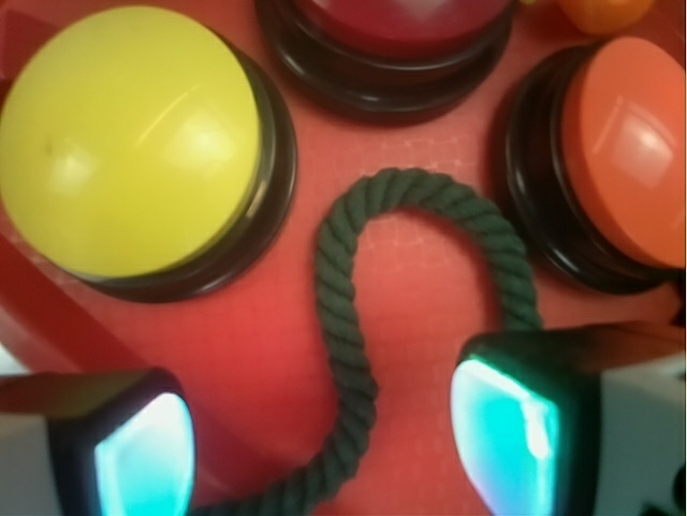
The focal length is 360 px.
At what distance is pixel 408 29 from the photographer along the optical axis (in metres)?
0.086

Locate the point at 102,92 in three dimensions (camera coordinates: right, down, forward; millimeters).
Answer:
(-53, -41, 80)

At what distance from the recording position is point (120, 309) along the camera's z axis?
11.3cm

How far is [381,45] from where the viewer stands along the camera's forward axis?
0.090 metres

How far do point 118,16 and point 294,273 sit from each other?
0.085 metres

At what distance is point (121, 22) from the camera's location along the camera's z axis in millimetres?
82

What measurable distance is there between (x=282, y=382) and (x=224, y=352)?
2.1cm

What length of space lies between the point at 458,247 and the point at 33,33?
0.159 metres

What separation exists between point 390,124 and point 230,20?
0.066m

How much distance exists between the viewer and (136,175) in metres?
0.081

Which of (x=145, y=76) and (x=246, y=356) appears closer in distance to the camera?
(x=145, y=76)

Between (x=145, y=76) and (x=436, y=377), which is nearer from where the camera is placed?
(x=145, y=76)

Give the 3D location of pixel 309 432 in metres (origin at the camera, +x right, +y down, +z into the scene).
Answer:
(-0.005, 0.055, 0.115)

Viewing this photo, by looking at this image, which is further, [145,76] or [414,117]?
[414,117]

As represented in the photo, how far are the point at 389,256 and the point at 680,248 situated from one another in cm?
8.4

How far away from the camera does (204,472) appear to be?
4.16 inches

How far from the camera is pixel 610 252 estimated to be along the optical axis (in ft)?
0.317

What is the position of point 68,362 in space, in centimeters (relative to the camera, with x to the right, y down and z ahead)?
(-7.7, 3.0, 10.1)

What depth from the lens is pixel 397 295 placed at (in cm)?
11.7

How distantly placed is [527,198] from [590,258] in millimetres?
26

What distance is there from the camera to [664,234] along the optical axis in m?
0.089
